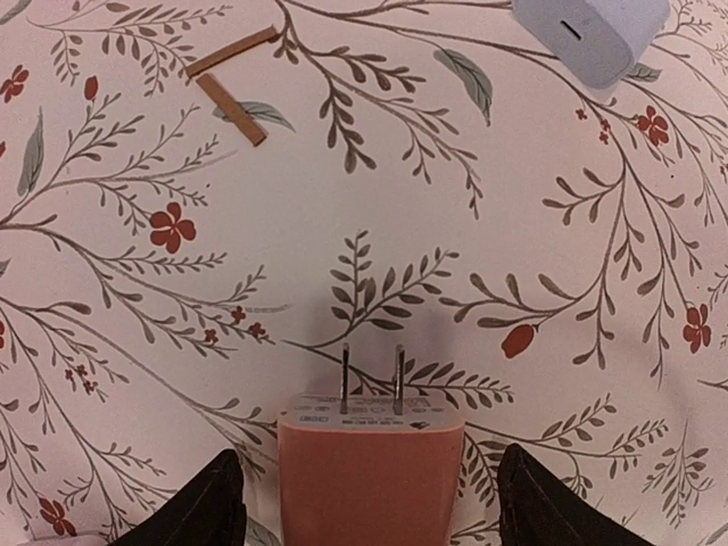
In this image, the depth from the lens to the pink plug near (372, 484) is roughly 7.3 cm.
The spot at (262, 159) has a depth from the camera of 10.0 cm.
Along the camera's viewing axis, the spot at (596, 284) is 10.4 cm out.
